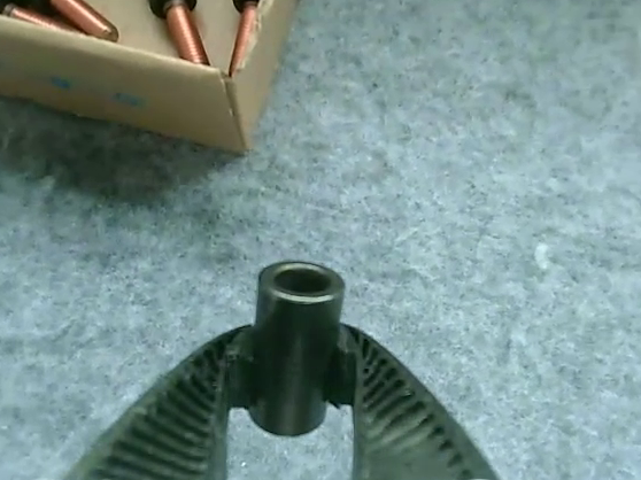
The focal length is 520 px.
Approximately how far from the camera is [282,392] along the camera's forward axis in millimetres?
112

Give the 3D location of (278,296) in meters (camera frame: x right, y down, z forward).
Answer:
(-0.009, 0.012, 0.106)

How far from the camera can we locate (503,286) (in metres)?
0.182

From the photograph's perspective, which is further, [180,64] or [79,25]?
[79,25]

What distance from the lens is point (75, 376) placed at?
0.173 meters

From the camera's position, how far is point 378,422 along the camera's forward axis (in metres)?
0.093

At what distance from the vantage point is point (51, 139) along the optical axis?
0.637ft

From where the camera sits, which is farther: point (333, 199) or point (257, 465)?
point (333, 199)

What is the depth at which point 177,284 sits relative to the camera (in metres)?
0.181

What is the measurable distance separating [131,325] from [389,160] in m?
0.109

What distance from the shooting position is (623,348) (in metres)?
0.177

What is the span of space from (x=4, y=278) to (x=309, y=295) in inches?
5.15

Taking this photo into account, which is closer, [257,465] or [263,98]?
[257,465]

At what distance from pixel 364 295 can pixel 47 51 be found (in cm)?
12.5

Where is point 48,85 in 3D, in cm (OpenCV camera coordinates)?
(-9.3, -5.3, 17.8)

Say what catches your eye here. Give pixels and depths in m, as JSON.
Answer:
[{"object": "cardboard box", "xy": [115, 79], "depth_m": 0.161}, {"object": "black sleeve", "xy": [296, 343], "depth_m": 0.108}]

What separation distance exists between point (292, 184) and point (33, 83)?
0.311ft

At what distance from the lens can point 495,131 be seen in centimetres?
19.6
